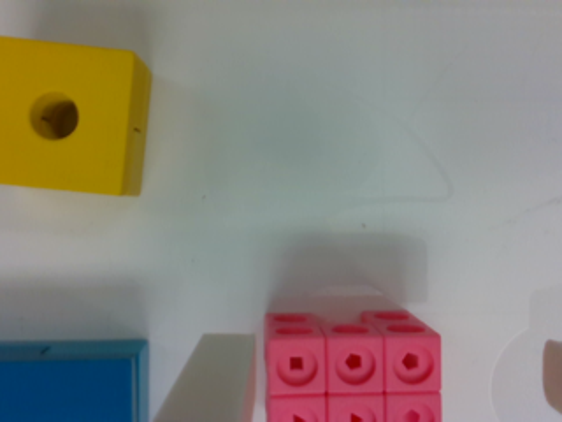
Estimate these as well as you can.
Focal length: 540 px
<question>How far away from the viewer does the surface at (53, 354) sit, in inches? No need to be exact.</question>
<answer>7 inches</answer>
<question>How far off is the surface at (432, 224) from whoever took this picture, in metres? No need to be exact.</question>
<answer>0.21 metres</answer>
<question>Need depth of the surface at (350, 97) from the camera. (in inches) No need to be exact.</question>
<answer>8 inches</answer>
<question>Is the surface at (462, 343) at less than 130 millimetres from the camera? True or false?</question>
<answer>false</answer>
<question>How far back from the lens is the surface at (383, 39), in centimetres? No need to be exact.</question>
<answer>21 centimetres</answer>
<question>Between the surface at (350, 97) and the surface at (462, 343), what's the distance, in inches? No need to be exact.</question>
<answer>4 inches</answer>
